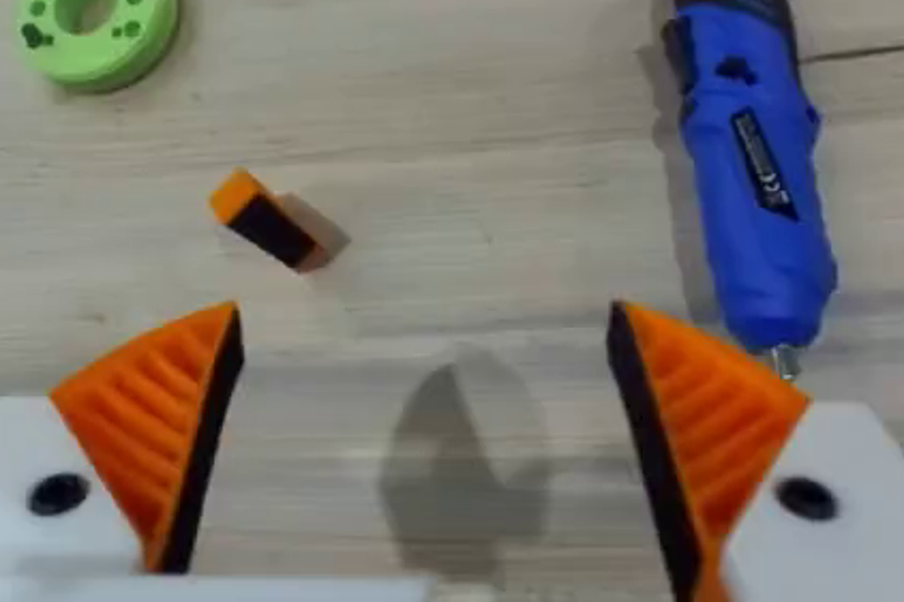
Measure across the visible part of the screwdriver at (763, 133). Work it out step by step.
Physical span: about 5.6 cm
Endpoints: (686, 150), (820, 122)
Apparent span = sqrt((820 - 686)^2 + (150 - 122)^2) = 137 px
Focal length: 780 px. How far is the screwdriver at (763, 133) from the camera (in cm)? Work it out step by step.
Distance = focal length * physical span / apparent span = 780 * 5.6 / 137 = 31.9 cm
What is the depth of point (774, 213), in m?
0.31
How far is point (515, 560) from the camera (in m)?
0.34
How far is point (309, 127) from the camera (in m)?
0.40
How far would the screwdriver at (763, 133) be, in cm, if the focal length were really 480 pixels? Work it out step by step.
Distance = focal length * physical span / apparent span = 480 * 5.6 / 137 = 19.6 cm
